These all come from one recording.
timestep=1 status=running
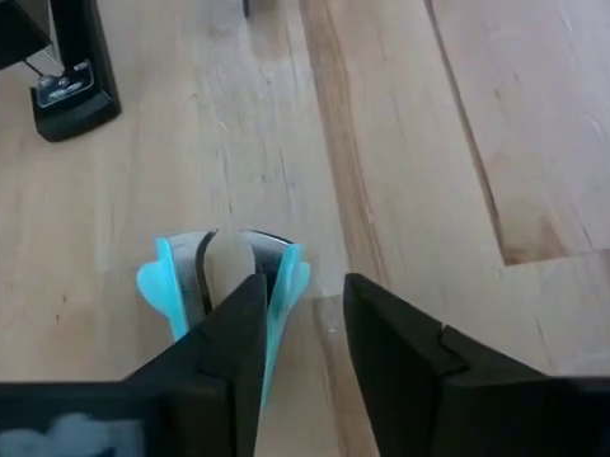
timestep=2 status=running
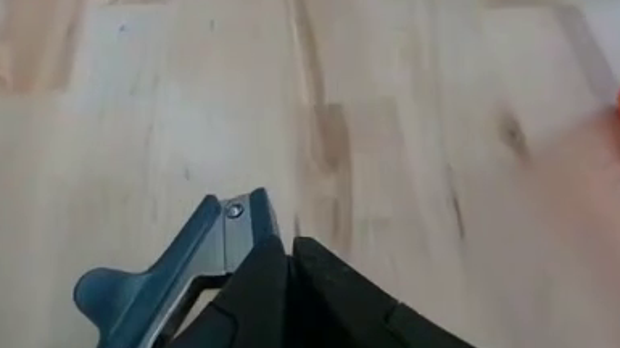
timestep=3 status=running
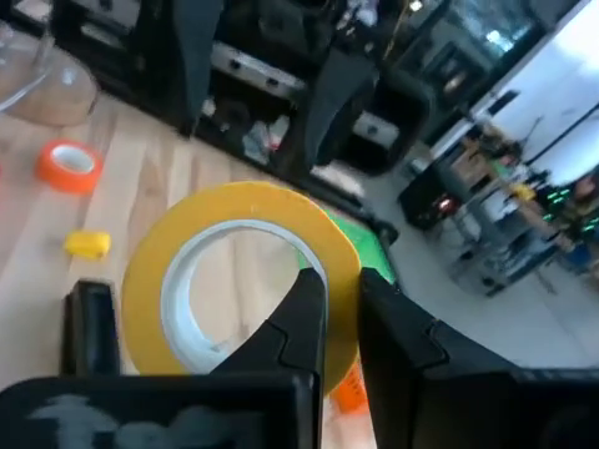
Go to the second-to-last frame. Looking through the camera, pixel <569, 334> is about 6.5 inches away.
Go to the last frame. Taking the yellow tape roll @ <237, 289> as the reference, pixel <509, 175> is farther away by 119.9 inches.
